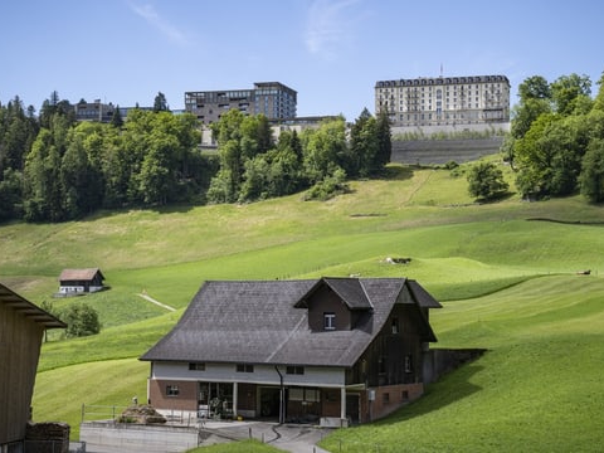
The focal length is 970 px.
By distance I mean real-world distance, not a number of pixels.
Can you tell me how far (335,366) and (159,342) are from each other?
11.0 metres

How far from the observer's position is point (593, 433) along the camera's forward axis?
3476 cm

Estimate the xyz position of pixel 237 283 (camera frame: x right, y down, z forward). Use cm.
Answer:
(-358, 317, 5384)

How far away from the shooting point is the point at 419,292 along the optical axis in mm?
54028

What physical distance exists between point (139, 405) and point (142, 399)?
5.29m

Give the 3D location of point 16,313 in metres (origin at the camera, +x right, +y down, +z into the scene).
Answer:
(-11.08, 3.40, 38.07)

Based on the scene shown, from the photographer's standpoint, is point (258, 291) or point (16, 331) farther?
point (258, 291)

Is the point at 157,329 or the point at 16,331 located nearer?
the point at 16,331

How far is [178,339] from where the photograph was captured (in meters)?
51.4

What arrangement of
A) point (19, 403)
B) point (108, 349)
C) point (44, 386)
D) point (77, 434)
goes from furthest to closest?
point (108, 349) > point (44, 386) > point (77, 434) > point (19, 403)

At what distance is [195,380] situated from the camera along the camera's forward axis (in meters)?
49.6

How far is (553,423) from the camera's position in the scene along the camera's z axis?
1447 inches

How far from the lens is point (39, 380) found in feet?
195

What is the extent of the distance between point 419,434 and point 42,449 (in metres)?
15.0

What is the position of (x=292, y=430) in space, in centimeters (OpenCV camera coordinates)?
(-43, 937, 4450)

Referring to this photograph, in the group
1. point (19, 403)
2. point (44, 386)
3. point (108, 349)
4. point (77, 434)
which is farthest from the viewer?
point (108, 349)

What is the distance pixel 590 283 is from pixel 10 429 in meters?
43.6

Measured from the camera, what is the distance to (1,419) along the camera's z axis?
122 ft

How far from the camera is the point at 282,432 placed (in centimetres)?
4423

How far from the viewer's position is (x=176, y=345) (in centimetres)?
5088

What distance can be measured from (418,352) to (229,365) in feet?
33.1

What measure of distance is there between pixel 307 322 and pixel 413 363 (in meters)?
5.98

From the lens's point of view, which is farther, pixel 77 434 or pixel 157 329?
pixel 157 329
